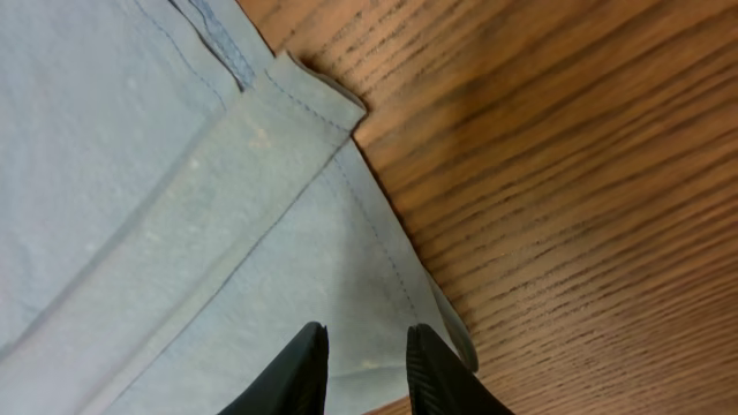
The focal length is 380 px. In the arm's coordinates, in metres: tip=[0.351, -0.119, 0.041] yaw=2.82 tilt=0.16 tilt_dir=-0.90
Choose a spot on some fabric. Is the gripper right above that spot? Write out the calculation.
Fabric: pixel (201, 234)
Going straight down, the gripper lands at: (382, 255)
Gap right in the picture: about -0.074 m
Gap up in the picture: about 0.003 m
Picture right, in the arm's axes = (cos(yaw), sin(yaw)) = (cos(2.82), sin(2.82)) = (-0.949, 0.316)
Picture up, in the arm's axes = (-sin(yaw), cos(yaw)) = (-0.316, -0.949)
Move = gap right * picture right + gap up * picture up = -0.074 * (-0.949, 0.316) + 0.003 * (-0.316, -0.949) = (0.069, -0.026) m
Target = tip + move = (0.351, -0.119) + (0.069, -0.026) = (0.420, -0.145) m
Length of the move = sqrt(0.069^2 + (-0.026)^2) = 0.074 m
Lined up (within 0.02 m)? 0.074 >= 0.02, so no
